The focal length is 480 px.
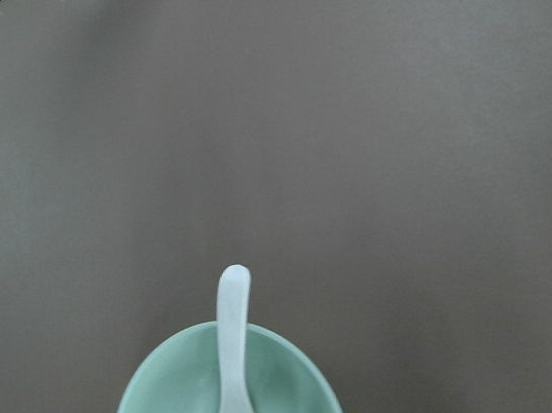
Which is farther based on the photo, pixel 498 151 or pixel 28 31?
pixel 28 31

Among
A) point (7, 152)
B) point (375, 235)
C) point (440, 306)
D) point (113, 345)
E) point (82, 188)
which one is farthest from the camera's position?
point (7, 152)

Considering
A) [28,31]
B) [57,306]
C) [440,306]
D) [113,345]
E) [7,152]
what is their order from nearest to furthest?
[440,306], [113,345], [57,306], [7,152], [28,31]

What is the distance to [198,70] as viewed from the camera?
0.394 m

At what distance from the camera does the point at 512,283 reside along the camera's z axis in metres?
0.277

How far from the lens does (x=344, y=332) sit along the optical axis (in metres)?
0.297

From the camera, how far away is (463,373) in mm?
271

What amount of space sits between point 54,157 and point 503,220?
0.359 metres

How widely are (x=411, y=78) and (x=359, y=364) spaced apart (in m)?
0.195

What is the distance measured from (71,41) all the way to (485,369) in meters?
0.442

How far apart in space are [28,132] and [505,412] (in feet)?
1.430

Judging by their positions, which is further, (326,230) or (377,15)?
(377,15)

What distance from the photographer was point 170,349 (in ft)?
0.897

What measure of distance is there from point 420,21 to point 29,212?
352mm

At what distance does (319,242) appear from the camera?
12.55 inches

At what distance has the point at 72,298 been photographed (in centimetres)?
36.7

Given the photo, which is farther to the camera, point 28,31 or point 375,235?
point 28,31

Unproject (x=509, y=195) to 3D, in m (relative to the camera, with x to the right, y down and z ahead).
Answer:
(0.141, -0.006, 0.291)

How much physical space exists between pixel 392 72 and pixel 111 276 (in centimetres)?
25.7

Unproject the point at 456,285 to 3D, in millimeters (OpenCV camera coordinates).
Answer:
(107, 47, 285)

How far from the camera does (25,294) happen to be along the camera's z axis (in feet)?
1.256

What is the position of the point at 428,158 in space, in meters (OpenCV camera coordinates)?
(0.099, -0.031, 0.313)

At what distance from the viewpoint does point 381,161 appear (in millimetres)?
322
